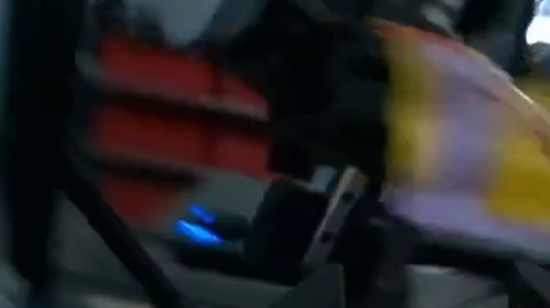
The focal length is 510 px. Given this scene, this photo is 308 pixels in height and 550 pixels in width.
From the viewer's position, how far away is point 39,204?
53.5 centimetres

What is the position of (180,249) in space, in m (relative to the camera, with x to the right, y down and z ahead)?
(-0.154, 0.162, 0.883)

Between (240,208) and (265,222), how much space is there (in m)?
0.852

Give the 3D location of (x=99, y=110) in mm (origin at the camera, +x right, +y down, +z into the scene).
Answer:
(-821, -202, 2645)

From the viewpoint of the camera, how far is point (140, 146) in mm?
2628

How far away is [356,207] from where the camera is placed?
9.34 inches

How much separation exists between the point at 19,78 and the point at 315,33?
378 millimetres

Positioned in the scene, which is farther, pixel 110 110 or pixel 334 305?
pixel 110 110

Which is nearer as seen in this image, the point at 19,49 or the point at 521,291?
the point at 521,291

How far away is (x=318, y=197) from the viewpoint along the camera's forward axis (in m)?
0.234

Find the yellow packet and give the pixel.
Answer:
(505, 152)

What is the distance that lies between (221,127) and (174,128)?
225mm

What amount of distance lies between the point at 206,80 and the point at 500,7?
2372mm

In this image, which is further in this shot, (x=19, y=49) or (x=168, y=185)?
(x=168, y=185)

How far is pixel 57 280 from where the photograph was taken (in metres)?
0.551

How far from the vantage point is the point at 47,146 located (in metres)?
0.526

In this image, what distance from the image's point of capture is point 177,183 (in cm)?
261.2

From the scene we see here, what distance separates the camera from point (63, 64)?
519 mm
